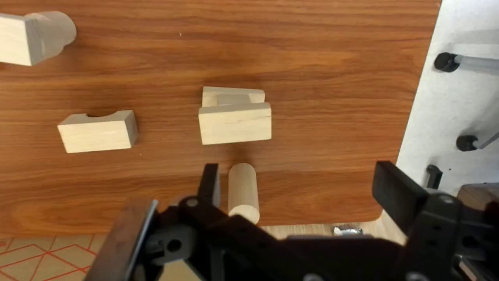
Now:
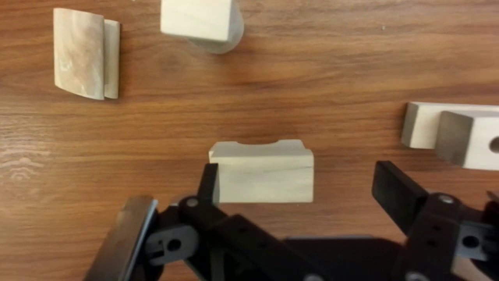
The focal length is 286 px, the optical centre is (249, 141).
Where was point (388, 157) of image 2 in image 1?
[195, 122]
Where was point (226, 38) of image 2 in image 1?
[30, 63]
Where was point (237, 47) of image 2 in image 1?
[74, 43]
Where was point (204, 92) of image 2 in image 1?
[55, 75]
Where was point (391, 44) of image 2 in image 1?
[187, 46]
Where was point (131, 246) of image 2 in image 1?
on the gripper
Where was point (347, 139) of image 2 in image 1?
[167, 110]
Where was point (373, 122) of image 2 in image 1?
[183, 99]
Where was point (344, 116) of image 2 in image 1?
[163, 95]
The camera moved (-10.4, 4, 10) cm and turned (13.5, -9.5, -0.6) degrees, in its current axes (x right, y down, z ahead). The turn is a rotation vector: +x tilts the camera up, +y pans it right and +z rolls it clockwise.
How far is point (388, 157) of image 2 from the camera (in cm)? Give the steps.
Match in image 1: (195, 122)
Lens distortion: small
With the camera's turn undone = (195, 122) rotated by (-13.5, 9.5, 0.6) degrees = (243, 189)
Shift in x = 243 - 388 = -145 px
Pixels from centre = 243 - 249 = -6 px
Depth = (focal length · move right - pixels from centre · move ahead) / shift = (286 · (-10.4) - (-6) · 10) / (-145) = (-2974.4 - (-60)) / (-145) = -2914.4 / (-145) = 20.1 cm
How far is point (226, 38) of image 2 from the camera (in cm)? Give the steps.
Match in image 1: (30, 63)
Lens distortion: small
With the camera's turn undone = (30, 63) rotated by (-13.5, 9.5, 0.6) degrees = (103, 135)
Shift in x = 103 - 226 = -123 px
Pixels from centre = 103 - 249 = -146 px
Depth = (focal length · move right - pixels from centre · move ahead) / shift = (286 · (-10.4) - (-146) · 10) / (-123) = (-2974.4 - (-1460)) / (-123) = -1514.4 / (-123) = 12.3 cm
